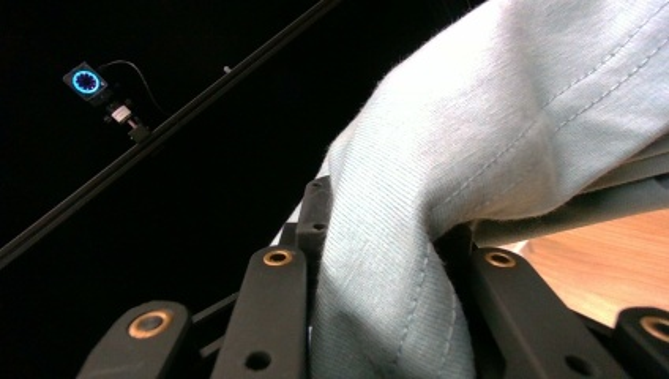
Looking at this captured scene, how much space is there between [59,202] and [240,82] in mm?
586

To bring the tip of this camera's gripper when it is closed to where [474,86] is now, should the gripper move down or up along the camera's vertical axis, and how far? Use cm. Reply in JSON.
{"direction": "up", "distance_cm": 2.9}

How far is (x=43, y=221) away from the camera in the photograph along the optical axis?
0.887 metres

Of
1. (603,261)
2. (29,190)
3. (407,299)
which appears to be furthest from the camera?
(29,190)

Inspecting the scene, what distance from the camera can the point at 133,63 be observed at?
89.8 centimetres

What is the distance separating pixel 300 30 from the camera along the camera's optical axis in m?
1.026

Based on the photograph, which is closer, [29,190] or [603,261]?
[603,261]

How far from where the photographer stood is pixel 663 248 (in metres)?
0.308

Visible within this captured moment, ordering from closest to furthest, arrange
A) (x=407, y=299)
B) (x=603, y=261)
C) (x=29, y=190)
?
(x=407, y=299) → (x=603, y=261) → (x=29, y=190)

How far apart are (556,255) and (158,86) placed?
0.983 meters

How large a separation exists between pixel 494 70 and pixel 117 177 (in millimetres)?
1058

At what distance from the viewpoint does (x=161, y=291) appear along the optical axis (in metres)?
1.060

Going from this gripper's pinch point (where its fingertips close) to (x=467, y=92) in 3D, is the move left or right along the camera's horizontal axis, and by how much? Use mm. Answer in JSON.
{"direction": "right", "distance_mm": 17}

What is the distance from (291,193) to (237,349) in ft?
3.619

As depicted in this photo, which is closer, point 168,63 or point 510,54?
point 510,54

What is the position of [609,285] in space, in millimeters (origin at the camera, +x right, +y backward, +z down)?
(253, -310, 86)

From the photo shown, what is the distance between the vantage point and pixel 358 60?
3.706 ft

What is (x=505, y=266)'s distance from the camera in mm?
73

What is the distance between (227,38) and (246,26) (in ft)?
0.218

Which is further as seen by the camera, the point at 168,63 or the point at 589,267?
the point at 168,63

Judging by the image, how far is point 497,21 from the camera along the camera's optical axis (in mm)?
69

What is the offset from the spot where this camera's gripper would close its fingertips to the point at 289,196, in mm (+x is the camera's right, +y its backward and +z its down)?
(-155, -1035, 13)

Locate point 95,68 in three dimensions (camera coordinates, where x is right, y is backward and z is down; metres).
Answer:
(-0.608, -0.869, -0.311)

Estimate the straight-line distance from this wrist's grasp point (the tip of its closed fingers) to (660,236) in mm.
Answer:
361

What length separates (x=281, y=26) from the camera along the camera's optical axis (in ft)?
3.342

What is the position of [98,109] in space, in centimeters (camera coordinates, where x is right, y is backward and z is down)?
(-61.8, -89.5, -21.2)
